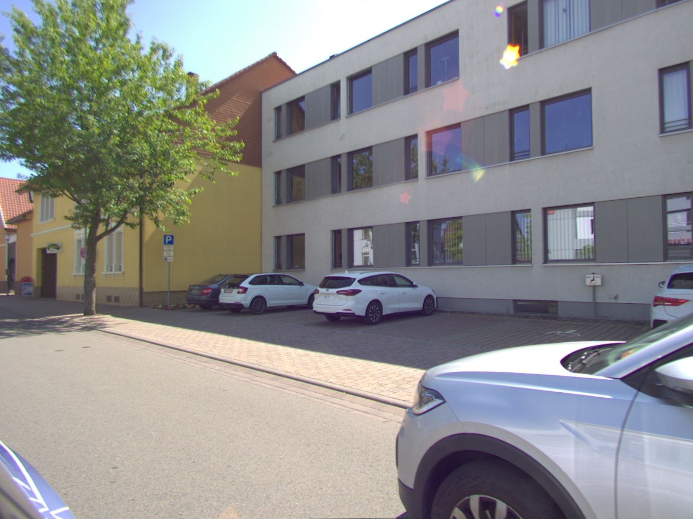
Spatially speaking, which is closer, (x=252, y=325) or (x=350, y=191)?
(x=252, y=325)

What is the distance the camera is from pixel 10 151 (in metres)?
12.7

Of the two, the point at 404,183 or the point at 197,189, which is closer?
the point at 404,183

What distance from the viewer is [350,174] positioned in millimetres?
19051

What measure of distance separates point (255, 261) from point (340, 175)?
6278 mm

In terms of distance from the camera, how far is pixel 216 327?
12136mm

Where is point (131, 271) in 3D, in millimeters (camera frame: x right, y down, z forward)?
(-9597, 515, 19803)

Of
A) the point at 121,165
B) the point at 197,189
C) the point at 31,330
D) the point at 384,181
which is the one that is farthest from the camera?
the point at 197,189

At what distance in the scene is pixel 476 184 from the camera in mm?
14521

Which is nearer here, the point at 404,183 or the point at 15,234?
the point at 404,183

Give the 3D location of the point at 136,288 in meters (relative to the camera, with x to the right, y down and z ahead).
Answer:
(-9.14, 1.24, 19.31)

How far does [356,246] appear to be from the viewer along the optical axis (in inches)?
747

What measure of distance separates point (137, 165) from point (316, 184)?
24.1 ft

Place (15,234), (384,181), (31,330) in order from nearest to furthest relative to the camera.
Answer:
(31,330) < (384,181) < (15,234)

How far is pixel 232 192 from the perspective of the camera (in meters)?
22.1

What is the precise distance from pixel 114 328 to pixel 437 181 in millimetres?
11322

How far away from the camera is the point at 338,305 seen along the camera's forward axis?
1152cm

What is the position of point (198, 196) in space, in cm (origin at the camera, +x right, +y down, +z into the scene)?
(-700, -292, 2079)

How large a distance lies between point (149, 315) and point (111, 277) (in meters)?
6.12

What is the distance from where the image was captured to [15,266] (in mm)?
37689

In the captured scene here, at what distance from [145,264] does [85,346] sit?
33.7ft

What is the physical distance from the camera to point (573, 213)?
12.8 meters

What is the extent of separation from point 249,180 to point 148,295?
750cm
